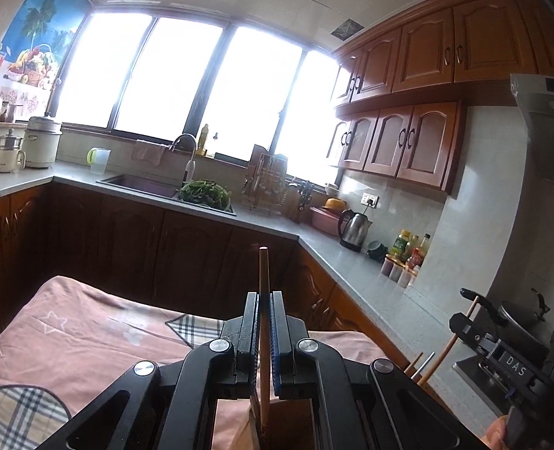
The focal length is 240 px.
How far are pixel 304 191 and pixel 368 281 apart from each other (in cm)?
89.8

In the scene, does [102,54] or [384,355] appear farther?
[102,54]

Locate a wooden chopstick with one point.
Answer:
(263,277)

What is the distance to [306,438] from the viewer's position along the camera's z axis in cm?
17.8

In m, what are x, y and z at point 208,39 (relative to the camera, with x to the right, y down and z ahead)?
(-0.526, -1.547, 1.537)

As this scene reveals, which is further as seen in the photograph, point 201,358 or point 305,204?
point 305,204

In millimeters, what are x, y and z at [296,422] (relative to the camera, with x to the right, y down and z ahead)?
(22, 186, 177)

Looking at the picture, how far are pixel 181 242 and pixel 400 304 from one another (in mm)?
1038

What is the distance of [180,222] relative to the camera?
3.766ft

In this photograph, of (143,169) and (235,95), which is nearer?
(143,169)

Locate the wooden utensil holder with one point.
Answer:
(245,448)

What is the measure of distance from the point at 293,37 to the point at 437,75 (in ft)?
4.661

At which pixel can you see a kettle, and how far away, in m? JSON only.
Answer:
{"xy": [352, 229], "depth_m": 1.451}

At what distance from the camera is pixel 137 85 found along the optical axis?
1494 millimetres

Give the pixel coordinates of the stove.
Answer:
(483, 380)

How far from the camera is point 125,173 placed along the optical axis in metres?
1.450

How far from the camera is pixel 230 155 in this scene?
6.021ft

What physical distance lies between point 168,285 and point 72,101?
1794 mm

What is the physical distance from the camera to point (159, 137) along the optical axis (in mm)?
1661

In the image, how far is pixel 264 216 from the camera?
1510mm

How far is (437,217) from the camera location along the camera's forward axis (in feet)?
3.555
